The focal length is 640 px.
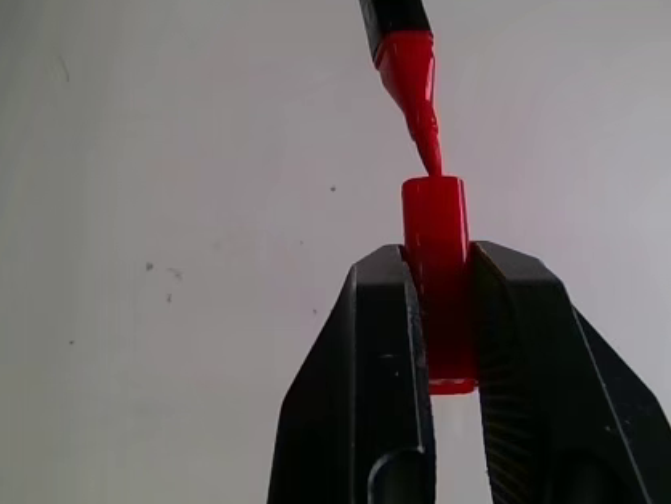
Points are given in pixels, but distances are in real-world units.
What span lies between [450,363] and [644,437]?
3.1cm

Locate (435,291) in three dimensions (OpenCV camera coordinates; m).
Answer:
(0.015, 0.006, 0.092)

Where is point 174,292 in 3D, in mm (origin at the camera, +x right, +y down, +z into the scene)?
(-38, 9, 149)

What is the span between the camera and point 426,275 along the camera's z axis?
93 millimetres

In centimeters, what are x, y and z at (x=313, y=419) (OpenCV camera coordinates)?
(-0.2, 1.7, 6.4)

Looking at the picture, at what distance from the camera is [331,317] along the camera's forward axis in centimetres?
7.7

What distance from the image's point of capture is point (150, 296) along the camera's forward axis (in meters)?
0.147

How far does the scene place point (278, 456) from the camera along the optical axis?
0.062 meters

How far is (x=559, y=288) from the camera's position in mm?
77

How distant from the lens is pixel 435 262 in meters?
0.093

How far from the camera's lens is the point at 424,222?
9.5 cm

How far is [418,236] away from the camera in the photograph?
9.5cm

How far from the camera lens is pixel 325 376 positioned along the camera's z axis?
0.224 ft
